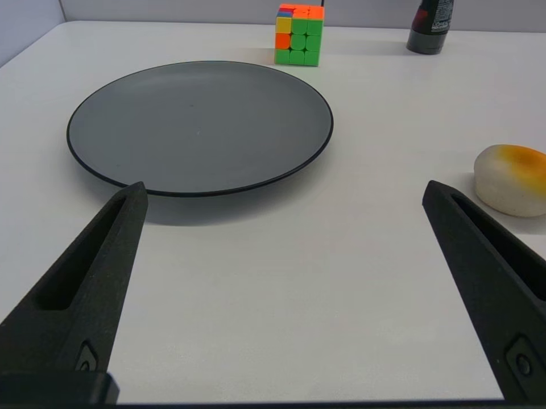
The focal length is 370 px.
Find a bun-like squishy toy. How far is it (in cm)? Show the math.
Location: (525, 179)
Endpoints: (513, 216), (535, 150)
Size in pixels = sqrt((535 - 513)**2 + (216 - 150)**2) = 70 px
Actual size ~ 5.0 cm
Distance from the camera = focal length * actual size / size in pixels = 370 * 5.0 / 70 = 26.4 cm
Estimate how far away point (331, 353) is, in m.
0.185
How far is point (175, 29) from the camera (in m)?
0.556
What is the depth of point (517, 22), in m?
0.571
